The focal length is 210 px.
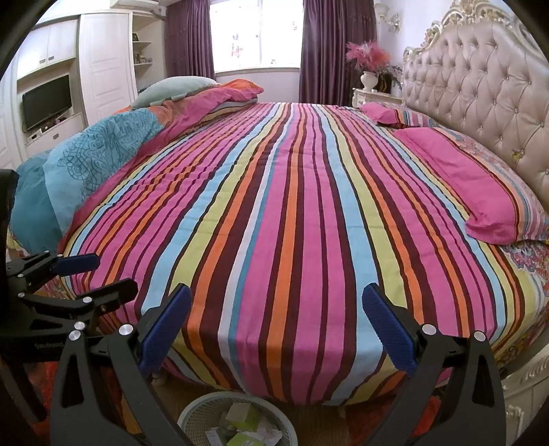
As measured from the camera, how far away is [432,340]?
2.21 inches

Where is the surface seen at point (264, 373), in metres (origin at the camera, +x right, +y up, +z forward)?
(-0.017, -0.183, 0.216)

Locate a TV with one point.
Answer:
(46, 100)

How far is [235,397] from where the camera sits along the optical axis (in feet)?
1.077

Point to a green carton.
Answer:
[244, 417]

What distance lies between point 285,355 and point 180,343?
136 mm

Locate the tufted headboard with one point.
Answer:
[480,86]

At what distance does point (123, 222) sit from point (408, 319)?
461 mm

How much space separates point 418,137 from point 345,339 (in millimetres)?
819

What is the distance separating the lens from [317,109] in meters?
1.165

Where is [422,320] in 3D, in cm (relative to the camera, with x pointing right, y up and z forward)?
(17.7, -11.5, 19.5)

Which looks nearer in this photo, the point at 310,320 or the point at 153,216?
the point at 310,320

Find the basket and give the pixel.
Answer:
(205, 405)

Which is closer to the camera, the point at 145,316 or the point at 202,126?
the point at 145,316

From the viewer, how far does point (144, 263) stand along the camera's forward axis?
10.65 inches

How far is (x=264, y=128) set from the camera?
76.2 centimetres

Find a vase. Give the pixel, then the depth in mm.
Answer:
(369,81), 1574 mm

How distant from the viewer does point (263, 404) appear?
1.051 ft

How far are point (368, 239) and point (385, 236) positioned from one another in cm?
3.5

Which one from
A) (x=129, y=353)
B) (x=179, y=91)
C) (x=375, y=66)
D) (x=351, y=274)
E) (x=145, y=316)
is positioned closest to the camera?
(x=129, y=353)

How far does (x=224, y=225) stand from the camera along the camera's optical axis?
32.9 centimetres

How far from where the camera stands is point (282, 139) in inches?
25.27
